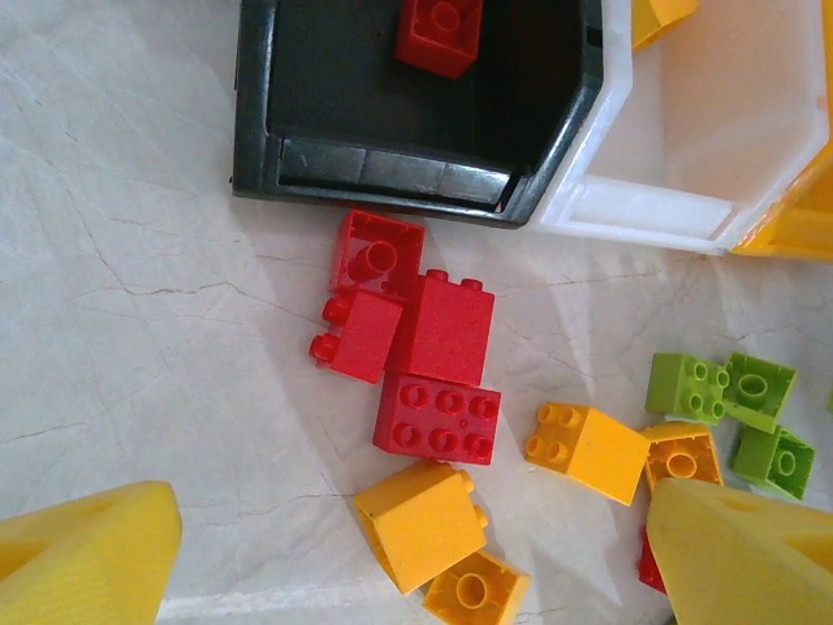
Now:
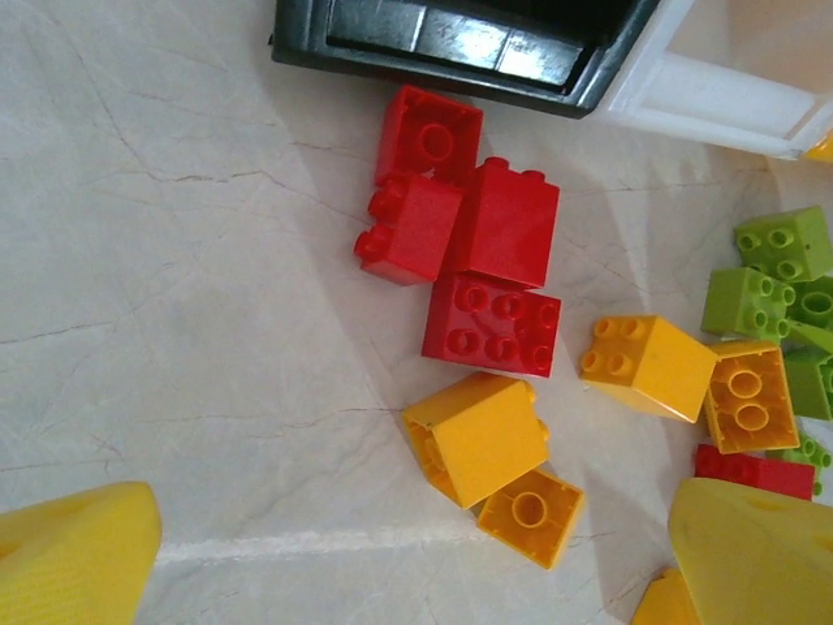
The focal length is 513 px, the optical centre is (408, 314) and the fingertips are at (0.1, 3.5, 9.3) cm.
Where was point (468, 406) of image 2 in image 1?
[407, 498]
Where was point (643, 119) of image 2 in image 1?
[574, 228]
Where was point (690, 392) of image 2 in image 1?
[623, 477]
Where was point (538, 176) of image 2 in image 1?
[475, 284]
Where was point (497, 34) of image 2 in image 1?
[432, 167]
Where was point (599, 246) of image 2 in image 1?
[543, 336]
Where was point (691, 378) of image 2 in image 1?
[624, 464]
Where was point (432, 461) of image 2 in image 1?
[380, 545]
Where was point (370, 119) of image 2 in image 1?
[326, 232]
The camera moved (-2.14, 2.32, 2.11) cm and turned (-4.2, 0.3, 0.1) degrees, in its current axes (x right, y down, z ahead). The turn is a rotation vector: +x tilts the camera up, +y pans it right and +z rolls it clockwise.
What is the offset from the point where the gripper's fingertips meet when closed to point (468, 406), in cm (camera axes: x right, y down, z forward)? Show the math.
Same point in image 1: (407, 498)
Lens distortion: small
Without the rotation = (407, 498) rotated by (4.2, -0.3, -0.1) degrees = (405, 457)
Parallax in x = 405 - 468 = -63 px
Pixels from centre = 405 - 408 = -3 px
Depth = (focal length × move right - pixels from centre × move ahead) / parallax = (513 × (-2.14) - (-3) × 2.11) / (-63) = (-1097.82 - (-6.33)) / (-63) = -1091.49 / (-63) = 17.3 cm
Right of the camera = (x - centre x) × depth / focal length = (468 - 408) × 17.3 / 513 = 2.0 cm
Down from the camera = (y - centre y) × depth / focal length = (406 - 314) × 17.3 / 513 = 3.1 cm
Offset = (right, down, depth) - fingertips = (2.0, 3.1, 17.3) - (0.1, 3.5, 9.3) = (1.9, -0.4, 8.0) cm
Between the fingers? no
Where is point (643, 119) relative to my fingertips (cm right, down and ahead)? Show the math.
Same point in image 1: (574, 228)
Lens distortion: small
Without the rotation = (574, 228) rotated by (4.2, -0.3, -0.1) degrees = (573, 189)
Parallax in x = 573 - 643 = -70 px
Pixels from centre = 573 - 408 = 165 px
Depth = (focal length × move right - pixels from centre × move ahead) / parallax = (513 × (-2.14) - 165 × 2.11) / (-70) = (-1097.82 - 348.15) / (-70) = -1445.97 / (-70) = 20.7 cm
Right of the camera ≈ 9.6 cm
Down from the camera ≈ -8.0 cm
Offset = (right, down, depth) - fingertips = (9.6, -8.0, 20.7) - (0.1, 3.5, 9.3) = (9.5, -11.5, 11.4) cm
Between the fingers? no
